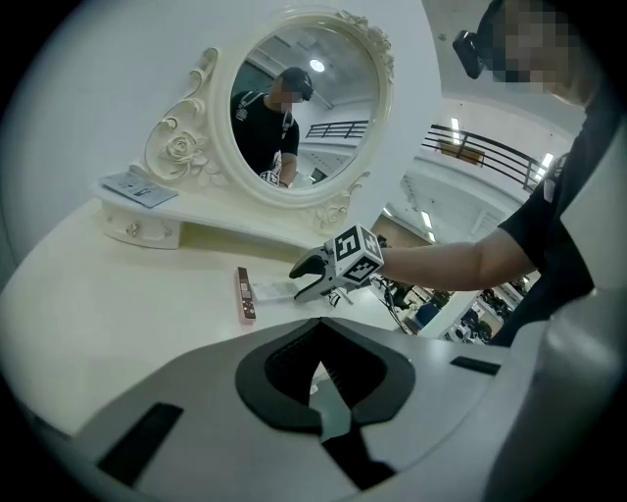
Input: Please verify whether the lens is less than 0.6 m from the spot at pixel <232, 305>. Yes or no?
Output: yes
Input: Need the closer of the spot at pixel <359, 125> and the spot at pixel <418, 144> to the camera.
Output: The spot at pixel <418, 144>, by the look of it.
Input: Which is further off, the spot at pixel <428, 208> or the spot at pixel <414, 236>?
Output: Farther: the spot at pixel <414, 236>
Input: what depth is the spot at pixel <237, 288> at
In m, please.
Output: Its depth is about 0.27 m.
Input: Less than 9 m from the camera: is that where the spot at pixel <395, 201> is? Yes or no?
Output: yes
